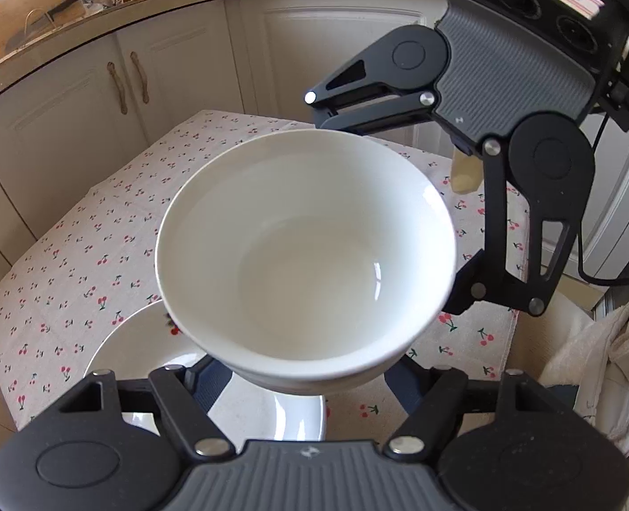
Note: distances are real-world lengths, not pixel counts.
direct distance the spot at (x=520, y=70)–the spot at (x=536, y=393): 5.2 in
depth at the spot at (x=417, y=237): 5.0 in
depth at the spot at (x=294, y=301): 5.7 in
the spot at (x=520, y=70) distance from viewpoint: 4.3 in
